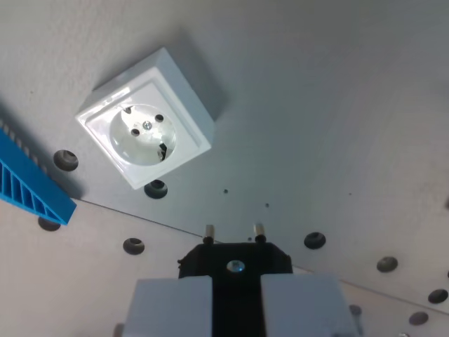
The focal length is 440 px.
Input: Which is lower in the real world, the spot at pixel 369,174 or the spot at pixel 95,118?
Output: the spot at pixel 369,174
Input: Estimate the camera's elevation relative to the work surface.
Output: 11.4 inches
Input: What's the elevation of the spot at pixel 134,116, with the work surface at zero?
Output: 1.3 inches
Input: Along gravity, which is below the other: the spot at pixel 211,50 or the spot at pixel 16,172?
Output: the spot at pixel 211,50
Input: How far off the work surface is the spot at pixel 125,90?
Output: 1.8 inches
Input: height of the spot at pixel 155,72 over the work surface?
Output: 1.8 inches
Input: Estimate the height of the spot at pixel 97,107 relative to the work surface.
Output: 1.8 inches
